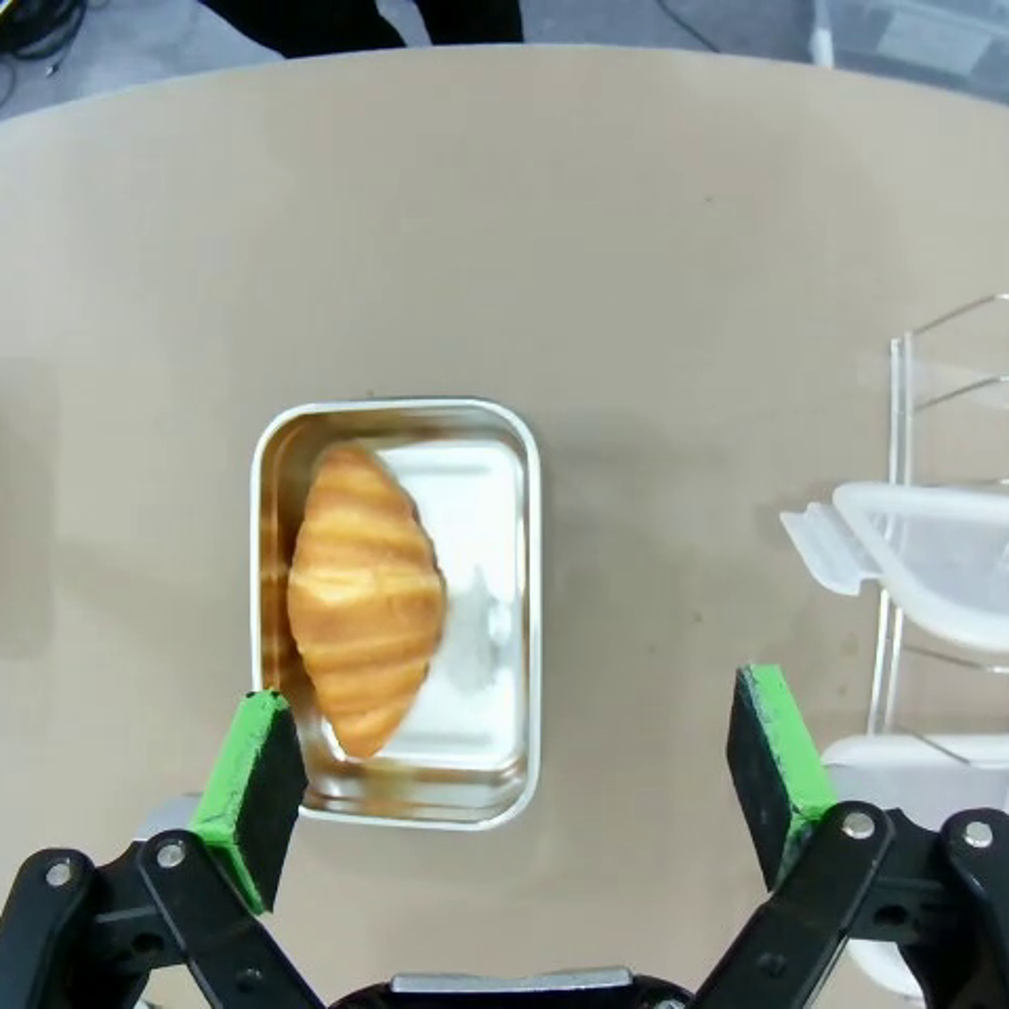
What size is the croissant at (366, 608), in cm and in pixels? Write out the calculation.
Physical size ~ 14.6 cm
Edge pixels: (366, 450), (366, 757)
Apparent size = 757 - 450 = 307 px
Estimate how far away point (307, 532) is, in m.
0.335
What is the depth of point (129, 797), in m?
0.391
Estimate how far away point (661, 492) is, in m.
0.358
